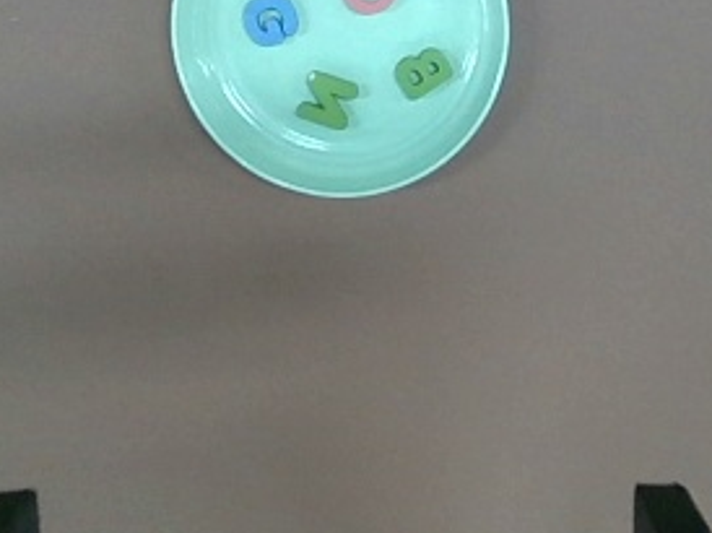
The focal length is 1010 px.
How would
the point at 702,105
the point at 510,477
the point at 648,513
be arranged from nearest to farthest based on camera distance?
the point at 648,513 < the point at 702,105 < the point at 510,477

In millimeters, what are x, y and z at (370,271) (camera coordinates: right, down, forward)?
(10, 2, 647)

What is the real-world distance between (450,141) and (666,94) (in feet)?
0.445

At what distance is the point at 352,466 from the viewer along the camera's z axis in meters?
0.691

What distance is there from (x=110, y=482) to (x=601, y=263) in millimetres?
359

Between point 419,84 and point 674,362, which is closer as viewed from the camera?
point 419,84

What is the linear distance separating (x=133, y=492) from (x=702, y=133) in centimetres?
44.3

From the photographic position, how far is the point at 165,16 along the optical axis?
0.607 metres

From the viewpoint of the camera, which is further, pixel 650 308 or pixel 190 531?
pixel 190 531

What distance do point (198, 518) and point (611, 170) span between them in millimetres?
362

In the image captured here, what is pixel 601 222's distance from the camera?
0.625 meters

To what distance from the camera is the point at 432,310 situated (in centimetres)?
65.2

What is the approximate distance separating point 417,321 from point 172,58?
8.90 inches

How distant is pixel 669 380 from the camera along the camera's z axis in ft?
2.148

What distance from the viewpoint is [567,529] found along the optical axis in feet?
2.274

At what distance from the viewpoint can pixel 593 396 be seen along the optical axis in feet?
2.172

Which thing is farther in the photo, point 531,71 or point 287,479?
point 287,479

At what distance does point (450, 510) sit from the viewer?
69.5 cm

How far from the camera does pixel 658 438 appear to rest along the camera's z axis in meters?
0.668

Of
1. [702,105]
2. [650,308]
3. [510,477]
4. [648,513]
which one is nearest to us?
[648,513]

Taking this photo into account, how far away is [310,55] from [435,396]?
236 millimetres

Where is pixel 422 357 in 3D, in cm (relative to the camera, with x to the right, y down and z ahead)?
(4.4, 5.8, 66.3)

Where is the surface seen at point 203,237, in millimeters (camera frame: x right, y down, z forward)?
(-96, -19, 649)
